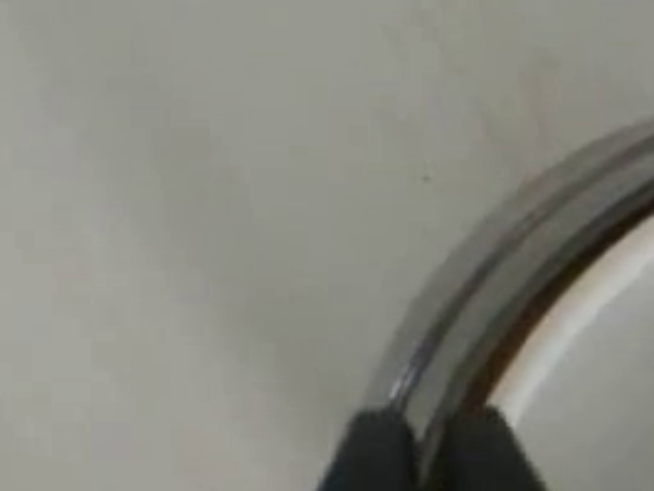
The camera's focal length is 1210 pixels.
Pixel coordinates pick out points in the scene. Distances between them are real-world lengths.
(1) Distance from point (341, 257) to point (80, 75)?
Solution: 2.2 inches
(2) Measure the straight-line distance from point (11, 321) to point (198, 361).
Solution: 1.3 inches
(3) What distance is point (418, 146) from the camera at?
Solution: 8.6 inches
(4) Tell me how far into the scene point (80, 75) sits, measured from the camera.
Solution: 8.3 inches
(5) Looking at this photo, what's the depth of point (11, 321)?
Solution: 8.4 inches
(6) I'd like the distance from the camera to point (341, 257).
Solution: 8.6 inches
